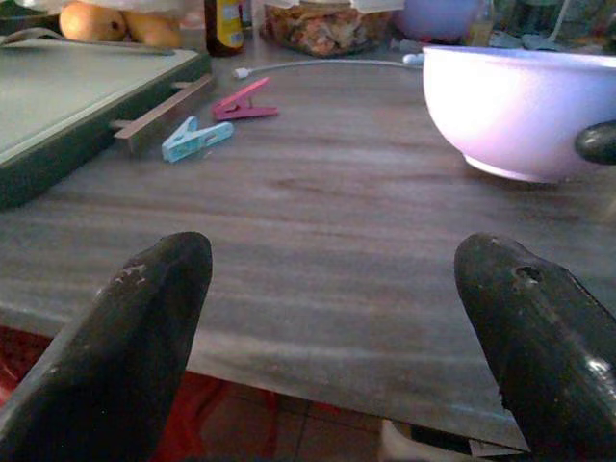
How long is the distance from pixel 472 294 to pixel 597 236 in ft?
0.46

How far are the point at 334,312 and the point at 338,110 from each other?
212mm

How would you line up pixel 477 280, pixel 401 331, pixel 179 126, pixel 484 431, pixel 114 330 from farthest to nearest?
1. pixel 179 126
2. pixel 401 331
3. pixel 484 431
4. pixel 477 280
5. pixel 114 330

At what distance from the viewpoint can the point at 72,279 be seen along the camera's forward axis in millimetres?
158

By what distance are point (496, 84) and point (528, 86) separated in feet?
0.04

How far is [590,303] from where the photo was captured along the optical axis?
0.206 feet

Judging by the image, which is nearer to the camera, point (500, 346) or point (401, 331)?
point (500, 346)

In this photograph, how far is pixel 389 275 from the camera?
16.2 cm

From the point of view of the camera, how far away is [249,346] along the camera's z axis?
0.443 feet

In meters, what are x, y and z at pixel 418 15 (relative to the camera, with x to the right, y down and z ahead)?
(0.134, -0.269, 0.483)

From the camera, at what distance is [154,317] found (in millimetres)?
67

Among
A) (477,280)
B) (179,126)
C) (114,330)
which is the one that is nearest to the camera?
(114,330)

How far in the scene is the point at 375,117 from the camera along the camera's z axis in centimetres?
30.2

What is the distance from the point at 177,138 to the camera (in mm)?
244

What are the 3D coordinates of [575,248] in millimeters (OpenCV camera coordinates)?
(121, 8, 177)

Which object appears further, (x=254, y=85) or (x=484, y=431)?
(x=254, y=85)

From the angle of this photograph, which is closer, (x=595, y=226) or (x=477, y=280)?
(x=477, y=280)

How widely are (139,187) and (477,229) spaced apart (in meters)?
0.18

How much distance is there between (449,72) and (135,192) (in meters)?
0.17

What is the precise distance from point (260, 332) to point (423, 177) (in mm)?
139

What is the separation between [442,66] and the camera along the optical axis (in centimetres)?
18.9

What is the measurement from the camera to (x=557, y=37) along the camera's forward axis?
53.6 centimetres

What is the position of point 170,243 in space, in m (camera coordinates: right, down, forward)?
(-0.030, 0.003, 0.084)
